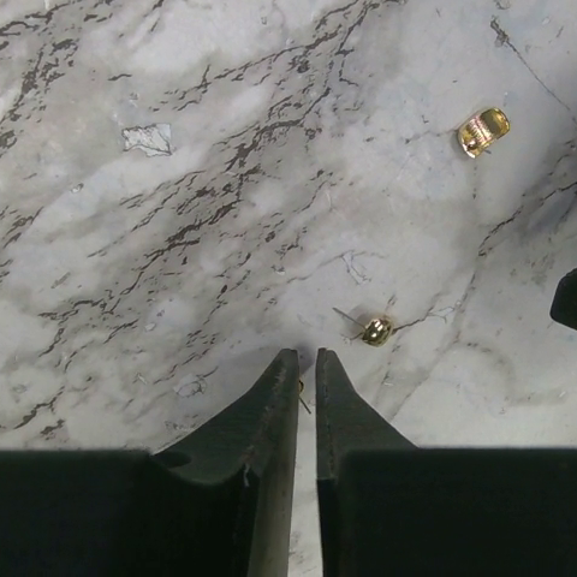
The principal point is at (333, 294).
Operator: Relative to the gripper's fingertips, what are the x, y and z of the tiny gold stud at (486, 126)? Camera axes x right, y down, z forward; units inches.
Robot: (2.0, -2.6, -0.1)
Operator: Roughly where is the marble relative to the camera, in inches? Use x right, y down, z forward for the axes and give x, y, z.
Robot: (-2.0, -1.1, 5.1)
